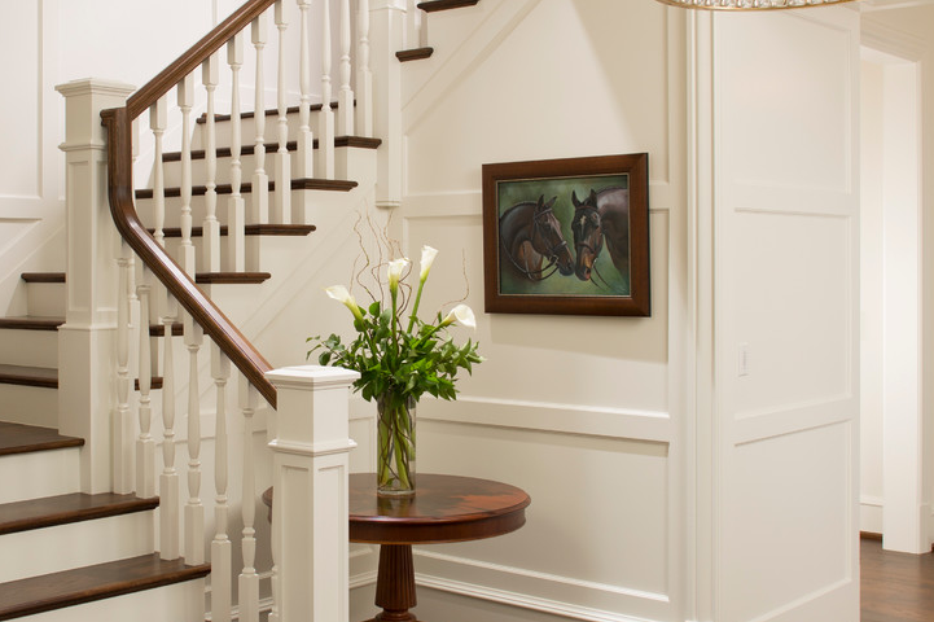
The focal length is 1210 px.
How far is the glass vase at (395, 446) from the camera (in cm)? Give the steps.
Opposite edges: (396, 395), (395, 498)
Physical size ≈ 32.1 cm
Size in the image = √((396 − 395)² + (498 − 395)²) = 103 px
Depth = focal length × physical size / size in the image = 1210 × 32.1 / 103 = 377.1 cm
